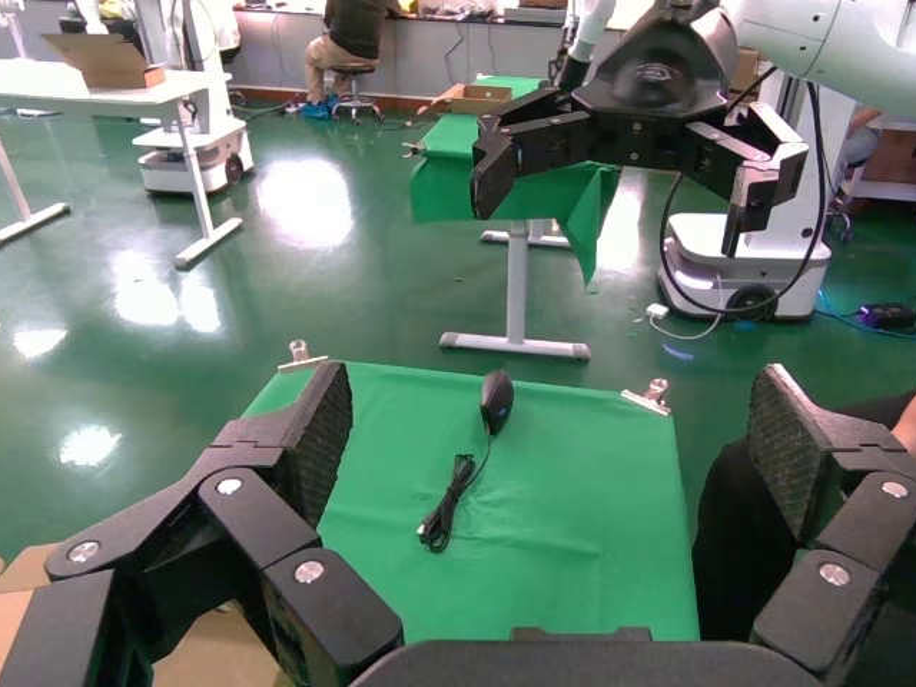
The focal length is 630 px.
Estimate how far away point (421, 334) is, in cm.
242.3
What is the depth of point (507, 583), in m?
0.662
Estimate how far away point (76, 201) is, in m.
3.422
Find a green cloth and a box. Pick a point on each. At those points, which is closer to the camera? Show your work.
Green cloth: at (563, 561), depth ≈ 68.9 cm
Box: at (900, 163), depth ≈ 305.3 cm
Comparison: 68.9 < 305.3
Closer to the camera: green cloth
